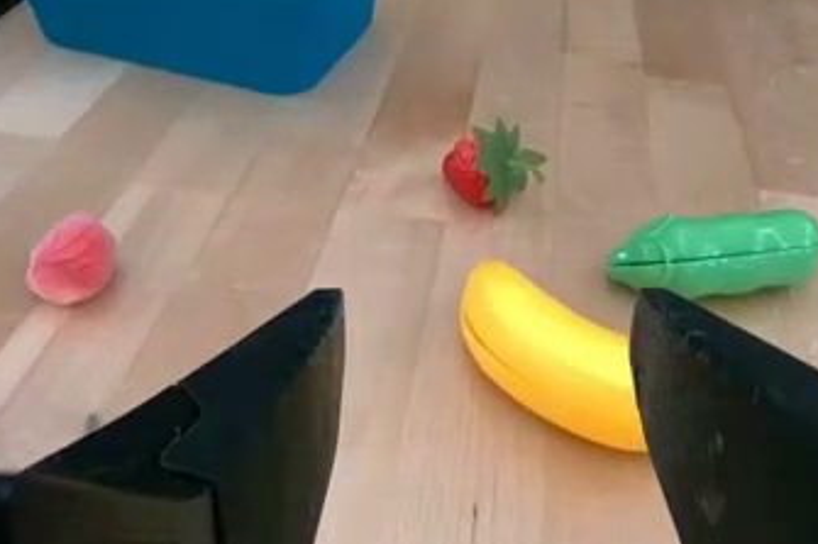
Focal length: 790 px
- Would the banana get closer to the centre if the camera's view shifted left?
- No.
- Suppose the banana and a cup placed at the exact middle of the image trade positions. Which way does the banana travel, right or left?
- Left.
